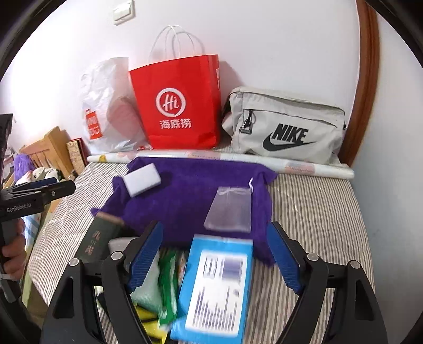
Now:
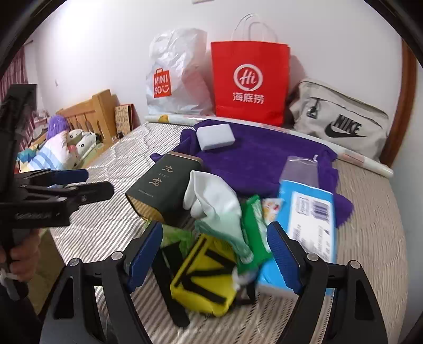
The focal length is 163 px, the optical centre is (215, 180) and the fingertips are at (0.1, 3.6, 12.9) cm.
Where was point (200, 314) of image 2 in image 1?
out of view
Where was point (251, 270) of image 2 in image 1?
[166, 324]
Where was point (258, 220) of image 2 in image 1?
[171, 279]
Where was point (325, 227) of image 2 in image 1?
[236, 287]
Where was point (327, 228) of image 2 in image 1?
[238, 288]
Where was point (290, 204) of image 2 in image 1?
[197, 266]
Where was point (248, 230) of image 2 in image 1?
[165, 287]
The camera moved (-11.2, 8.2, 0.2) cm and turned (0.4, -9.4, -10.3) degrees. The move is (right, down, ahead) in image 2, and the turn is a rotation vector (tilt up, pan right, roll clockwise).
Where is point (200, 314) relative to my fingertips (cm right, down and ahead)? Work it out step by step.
In image 1: out of view, so can't triangulate
Estimated depth ≈ 15.1 cm
Right of the camera ≈ -1.8 cm
Down from the camera ≈ 16.7 cm
From the fingertips = (right, down, depth) - fingertips = (-1.8, 16.7, 15.1) - (0.1, 3.6, 12.9) = (-1.9, 13.1, 2.2) cm
Would the fingertips close on that exact spot? no
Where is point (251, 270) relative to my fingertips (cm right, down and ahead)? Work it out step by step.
In image 1: (166, 324)
Lens distortion: too large to triangulate
Estimated depth ≈ 15.2 cm
Right of the camera ≈ 3.9 cm
Down from the camera ≈ 9.6 cm
From the fingertips = (right, down, depth) - fingertips = (3.9, 9.6, 15.2) - (0.1, 3.6, 12.9) = (3.8, 6.0, 2.3) cm
Would the fingertips close on that exact spot? no
